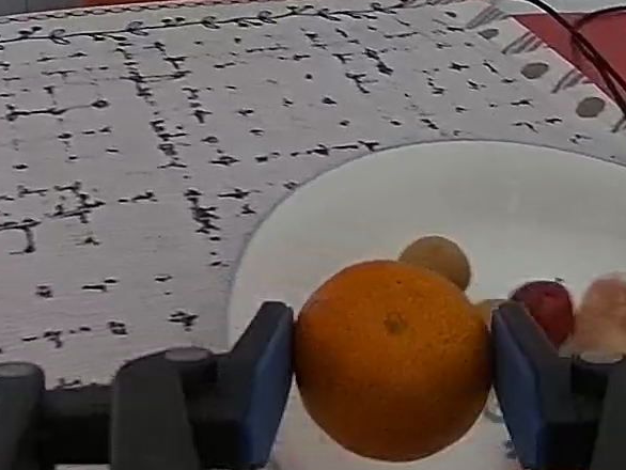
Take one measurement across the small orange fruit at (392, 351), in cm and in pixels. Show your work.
Actual span ≈ 3.7 cm
Opposite edges: (392, 262), (392, 460)
Span in pixels = 460 - 262 = 198 px
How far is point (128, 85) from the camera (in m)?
0.379
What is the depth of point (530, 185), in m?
0.312
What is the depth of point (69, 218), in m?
0.287
